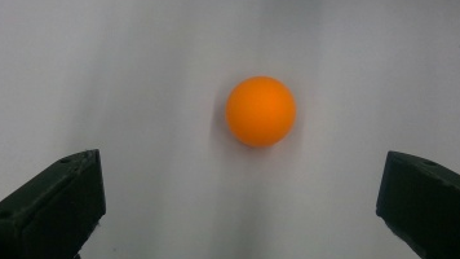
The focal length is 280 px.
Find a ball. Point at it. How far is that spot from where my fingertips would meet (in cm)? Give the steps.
Where the fingertips would meet: at (239, 159), depth: about 11.4 cm
Ball: at (260, 110), depth: about 14.9 cm
Ahead = object depth - fingertip depth = 14.9 - 11.4 = 3.5 cm
Right of the fingertips: about 1.4 cm
Down from the fingertips: about -2.4 cm
Distance = sqrt(ahead^2 + right^2 + down^2) = sqrt(3.5^2 + 1.4^2 + (-2.4)^2) = 4.5 cm
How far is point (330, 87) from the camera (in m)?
0.18
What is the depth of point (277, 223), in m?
0.17
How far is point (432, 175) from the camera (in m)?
0.07
